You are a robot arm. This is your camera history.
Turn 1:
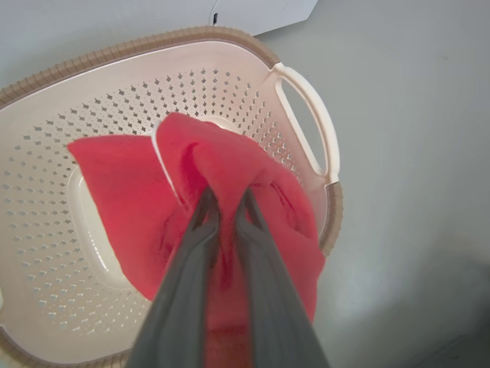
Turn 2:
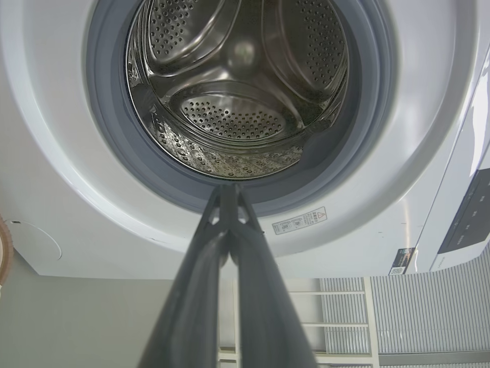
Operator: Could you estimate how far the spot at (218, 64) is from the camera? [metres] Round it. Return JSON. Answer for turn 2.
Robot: {"result_m": 0.63}
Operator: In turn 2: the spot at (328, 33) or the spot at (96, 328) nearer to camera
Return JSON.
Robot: {"result": "spot at (328, 33)"}
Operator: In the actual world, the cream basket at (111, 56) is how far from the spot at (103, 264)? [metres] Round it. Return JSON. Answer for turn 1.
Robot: {"result_m": 0.25}
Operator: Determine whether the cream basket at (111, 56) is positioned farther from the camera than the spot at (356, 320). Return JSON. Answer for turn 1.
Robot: {"result": false}
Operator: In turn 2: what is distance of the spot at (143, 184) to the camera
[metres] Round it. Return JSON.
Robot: {"result_m": 0.36}
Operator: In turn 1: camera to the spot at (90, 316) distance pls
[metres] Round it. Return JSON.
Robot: {"result_m": 0.24}
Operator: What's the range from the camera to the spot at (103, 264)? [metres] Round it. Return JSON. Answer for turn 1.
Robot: {"result_m": 0.32}
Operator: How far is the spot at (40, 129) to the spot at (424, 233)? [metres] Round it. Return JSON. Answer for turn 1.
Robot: {"result_m": 0.52}
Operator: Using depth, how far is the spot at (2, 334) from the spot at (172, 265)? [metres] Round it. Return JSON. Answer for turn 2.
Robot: {"result_m": 0.37}
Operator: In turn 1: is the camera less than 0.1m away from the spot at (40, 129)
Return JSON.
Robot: {"result": false}
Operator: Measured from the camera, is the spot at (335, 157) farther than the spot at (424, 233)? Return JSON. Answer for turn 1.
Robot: {"result": false}
